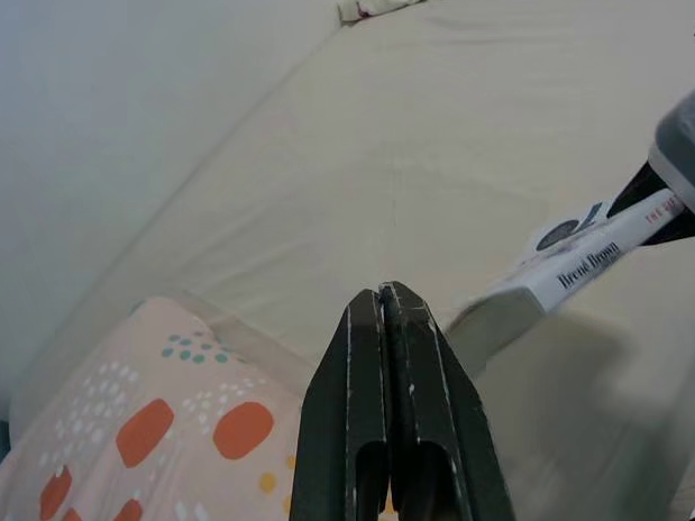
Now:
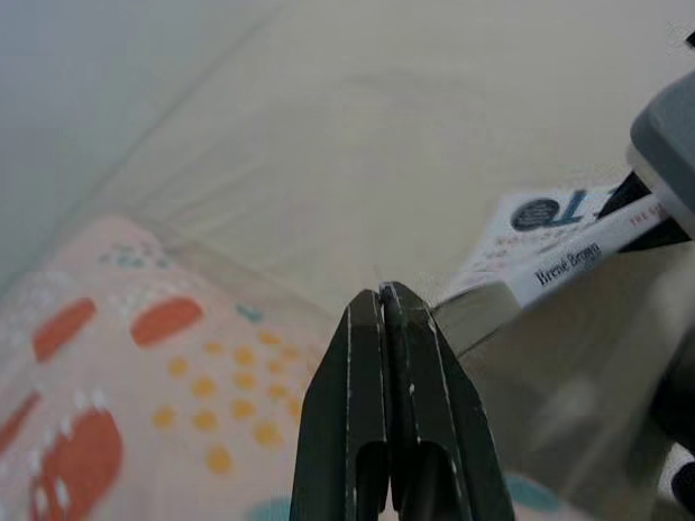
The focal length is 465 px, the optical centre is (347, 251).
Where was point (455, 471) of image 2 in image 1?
on the gripper
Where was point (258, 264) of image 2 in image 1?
[304, 350]
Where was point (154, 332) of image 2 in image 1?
[237, 443]
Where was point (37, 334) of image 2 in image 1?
[119, 435]
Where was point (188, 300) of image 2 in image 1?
[258, 405]
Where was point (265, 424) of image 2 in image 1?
out of view
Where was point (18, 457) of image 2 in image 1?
out of view
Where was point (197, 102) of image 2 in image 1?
[220, 170]
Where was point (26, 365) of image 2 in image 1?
[115, 468]
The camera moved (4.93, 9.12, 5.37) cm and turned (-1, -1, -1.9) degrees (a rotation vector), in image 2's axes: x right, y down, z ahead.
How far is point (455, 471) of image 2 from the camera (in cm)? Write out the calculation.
In image 1: it moves with the camera, so can't triangulate
Estimated depth ≈ 6.1 cm
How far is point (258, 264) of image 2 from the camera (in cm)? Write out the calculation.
In image 1: (304, 350)
Lens distortion: small
Corrected for the turn = (304, 350) rotated by (1, 1, 1.9) degrees = (309, 340)
Parallax in y = 340 - 264 = 76 px
Pixels from centre = 340 - 251 = 89 px
Depth = (focal length * move down - pixels from centre * move ahead) / parallax = (465 * 9.12 - 89 * 5.37) / 76 = (4240.8 - 477.93) / 76 = 3762.87 / 76 = 49.5 cm
